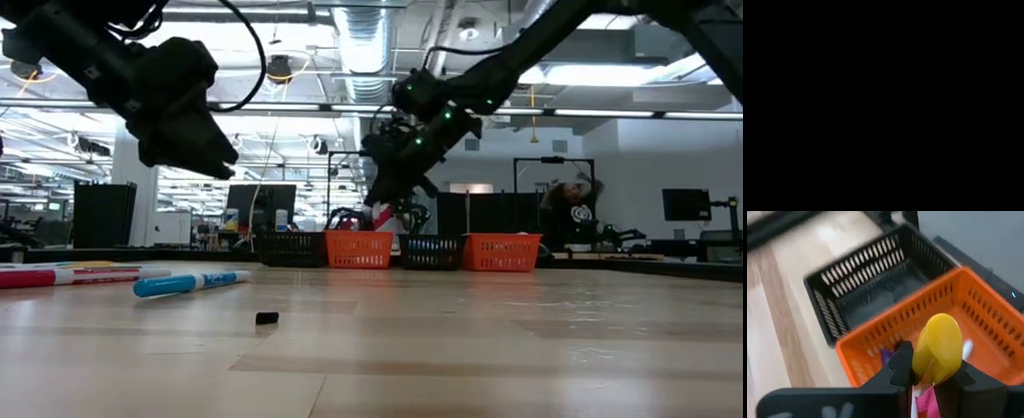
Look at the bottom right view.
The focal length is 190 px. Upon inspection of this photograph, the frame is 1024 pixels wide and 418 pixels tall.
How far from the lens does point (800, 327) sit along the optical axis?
0.275 metres

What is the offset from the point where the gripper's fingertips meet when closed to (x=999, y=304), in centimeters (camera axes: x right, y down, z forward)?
(8.3, -2.8, 5.4)

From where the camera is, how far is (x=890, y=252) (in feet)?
0.867

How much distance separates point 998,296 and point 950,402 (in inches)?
5.24

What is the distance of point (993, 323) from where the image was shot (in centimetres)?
17.9

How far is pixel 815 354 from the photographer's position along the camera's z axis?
0.814 ft

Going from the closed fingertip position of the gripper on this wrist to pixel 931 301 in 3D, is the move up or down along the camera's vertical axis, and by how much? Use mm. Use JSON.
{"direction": "up", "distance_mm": 33}

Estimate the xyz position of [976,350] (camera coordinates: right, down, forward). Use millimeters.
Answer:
(99, 40, 193)

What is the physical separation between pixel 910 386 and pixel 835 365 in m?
0.183

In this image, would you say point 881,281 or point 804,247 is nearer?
point 881,281

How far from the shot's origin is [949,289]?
0.644ft

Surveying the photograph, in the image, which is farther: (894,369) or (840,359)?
(840,359)

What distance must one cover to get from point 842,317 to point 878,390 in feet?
0.760

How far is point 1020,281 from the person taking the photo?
3.584ft

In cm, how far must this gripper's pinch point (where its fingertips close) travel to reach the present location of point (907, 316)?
9.1

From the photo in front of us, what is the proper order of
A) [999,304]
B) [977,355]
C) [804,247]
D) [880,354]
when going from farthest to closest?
1. [804,247]
2. [880,354]
3. [977,355]
4. [999,304]

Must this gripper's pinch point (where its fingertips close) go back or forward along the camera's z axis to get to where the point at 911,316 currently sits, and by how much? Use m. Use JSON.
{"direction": "forward", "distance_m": 0.091}

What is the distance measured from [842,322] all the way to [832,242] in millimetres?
183

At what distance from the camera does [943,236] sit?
1.432 m

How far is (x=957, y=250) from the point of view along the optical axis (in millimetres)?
728

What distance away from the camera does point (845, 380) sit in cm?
22.1

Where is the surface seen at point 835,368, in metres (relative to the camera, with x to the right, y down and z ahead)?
(-0.060, 0.065, 0.232)

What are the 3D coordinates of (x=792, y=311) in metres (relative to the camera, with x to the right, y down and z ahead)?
(-0.138, -0.004, 0.293)

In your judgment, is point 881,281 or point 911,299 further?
point 881,281

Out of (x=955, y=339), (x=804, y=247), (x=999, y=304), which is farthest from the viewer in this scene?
(x=804, y=247)

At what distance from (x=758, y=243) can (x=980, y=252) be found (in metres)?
1.309

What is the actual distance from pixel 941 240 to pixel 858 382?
76.1 centimetres
